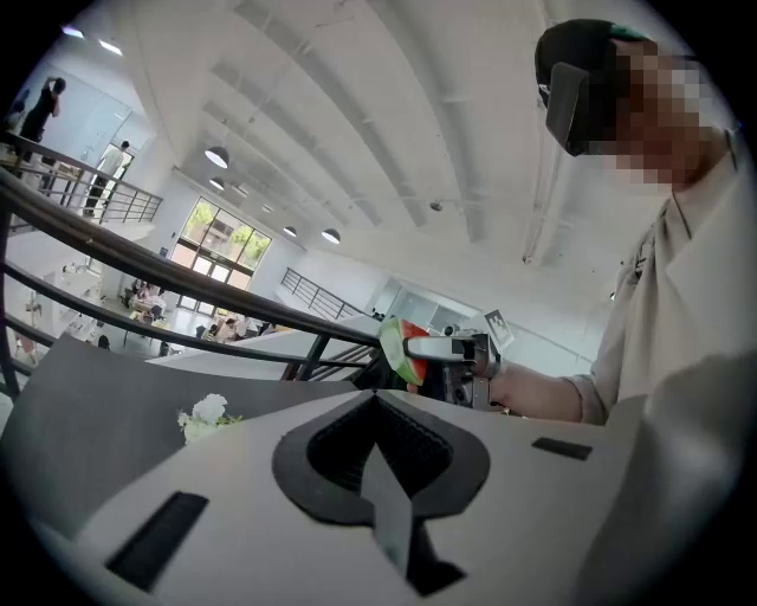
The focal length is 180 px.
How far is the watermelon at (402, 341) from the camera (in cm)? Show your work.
Actual size ≈ 6.8 cm
Edges: (400, 376), (404, 319)
Apparent size = sqrt((404 - 400)^2 + (376 - 319)^2) = 57 px
Distance from the camera = focal length * actual size / apparent size = 180 * 6.8 / 57 = 21.5 cm
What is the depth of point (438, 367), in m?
0.22
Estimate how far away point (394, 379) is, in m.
0.95
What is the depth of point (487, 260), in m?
3.32
